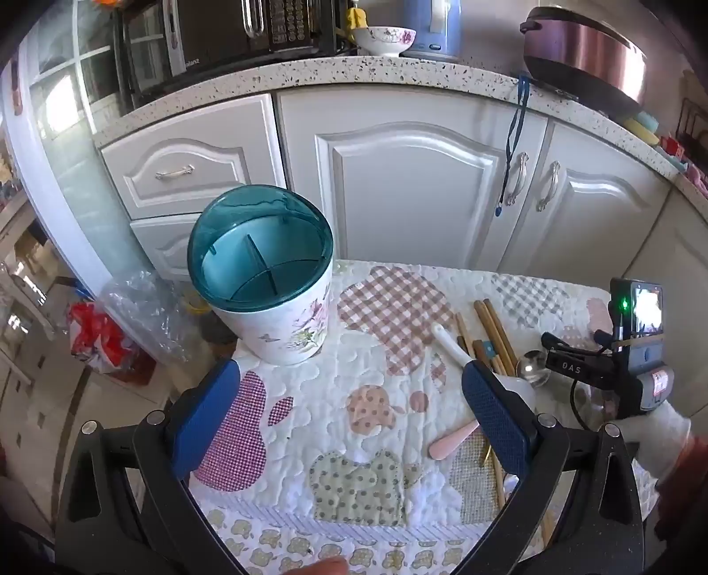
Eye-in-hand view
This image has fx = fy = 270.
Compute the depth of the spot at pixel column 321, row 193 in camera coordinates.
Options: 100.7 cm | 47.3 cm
47.3 cm
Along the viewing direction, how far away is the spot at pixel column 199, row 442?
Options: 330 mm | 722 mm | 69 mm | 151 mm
69 mm
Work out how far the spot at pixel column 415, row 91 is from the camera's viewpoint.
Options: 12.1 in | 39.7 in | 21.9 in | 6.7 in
12.1 in
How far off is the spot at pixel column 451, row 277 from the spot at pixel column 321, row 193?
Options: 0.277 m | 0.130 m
0.277 m
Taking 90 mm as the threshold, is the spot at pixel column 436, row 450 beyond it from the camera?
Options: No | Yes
Yes
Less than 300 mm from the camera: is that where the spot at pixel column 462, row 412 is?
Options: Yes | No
Yes
